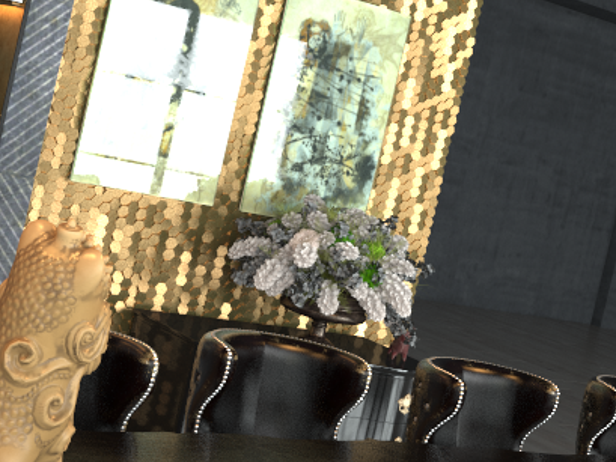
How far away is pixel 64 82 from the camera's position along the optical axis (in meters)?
5.50

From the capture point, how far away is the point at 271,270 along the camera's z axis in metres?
5.66

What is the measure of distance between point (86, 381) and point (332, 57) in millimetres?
3360

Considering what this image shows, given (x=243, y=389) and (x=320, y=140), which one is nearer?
(x=243, y=389)

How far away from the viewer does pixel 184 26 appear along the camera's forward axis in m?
5.73

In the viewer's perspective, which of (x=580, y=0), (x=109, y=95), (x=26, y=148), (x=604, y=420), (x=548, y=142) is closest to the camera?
(x=604, y=420)

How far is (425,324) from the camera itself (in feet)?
44.8

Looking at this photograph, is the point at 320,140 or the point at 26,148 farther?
the point at 320,140

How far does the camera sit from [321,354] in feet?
12.0

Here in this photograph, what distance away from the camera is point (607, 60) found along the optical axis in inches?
665

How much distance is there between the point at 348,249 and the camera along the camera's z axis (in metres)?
5.61

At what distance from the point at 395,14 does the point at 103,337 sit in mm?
4472

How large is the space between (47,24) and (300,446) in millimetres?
2519

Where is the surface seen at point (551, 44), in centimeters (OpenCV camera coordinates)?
(298, -228, 1631)

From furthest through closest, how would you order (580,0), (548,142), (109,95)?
1. (548,142)
2. (580,0)
3. (109,95)

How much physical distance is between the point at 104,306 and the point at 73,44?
11.6 feet

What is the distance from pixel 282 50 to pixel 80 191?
1.14 metres

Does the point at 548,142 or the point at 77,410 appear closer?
the point at 77,410

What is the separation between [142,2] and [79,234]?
3677 millimetres

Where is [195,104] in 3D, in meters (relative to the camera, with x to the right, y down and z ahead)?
(-0.50, -0.56, 5.84)

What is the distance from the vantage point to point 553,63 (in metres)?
16.4

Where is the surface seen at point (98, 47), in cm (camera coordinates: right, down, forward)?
(-88, -77, 556)

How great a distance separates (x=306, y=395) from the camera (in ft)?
11.9
